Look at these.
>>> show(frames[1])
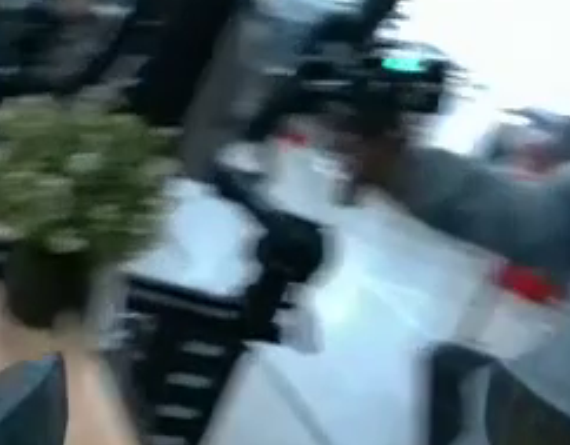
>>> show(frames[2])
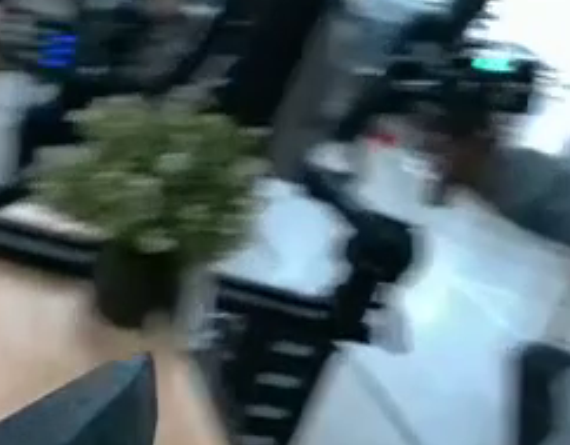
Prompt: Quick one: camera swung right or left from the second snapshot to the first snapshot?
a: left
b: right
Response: b

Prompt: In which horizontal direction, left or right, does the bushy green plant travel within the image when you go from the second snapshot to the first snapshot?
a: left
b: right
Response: a

